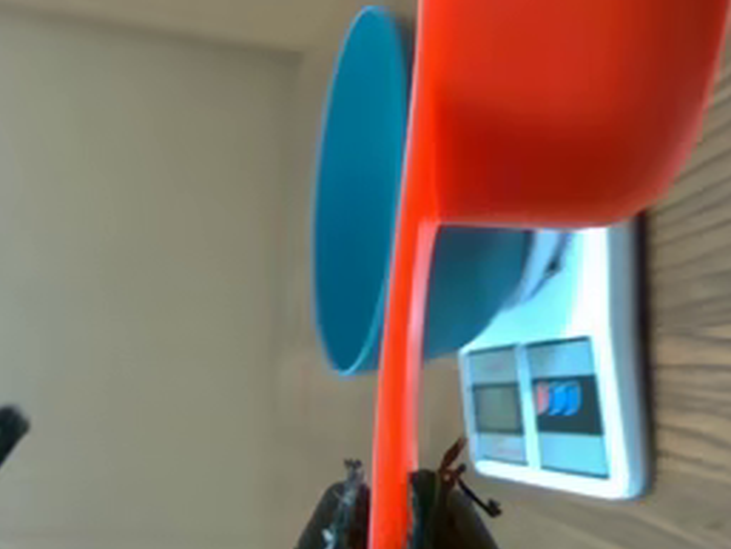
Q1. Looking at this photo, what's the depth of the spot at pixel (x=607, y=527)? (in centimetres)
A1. 38.4 cm.

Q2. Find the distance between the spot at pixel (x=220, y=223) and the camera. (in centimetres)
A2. 119.3 cm.

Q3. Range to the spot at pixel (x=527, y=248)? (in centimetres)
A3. 38.2 cm.

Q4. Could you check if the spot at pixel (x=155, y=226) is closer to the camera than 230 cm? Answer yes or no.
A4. Yes.

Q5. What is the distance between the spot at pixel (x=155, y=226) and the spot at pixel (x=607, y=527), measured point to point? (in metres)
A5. 0.876 m.

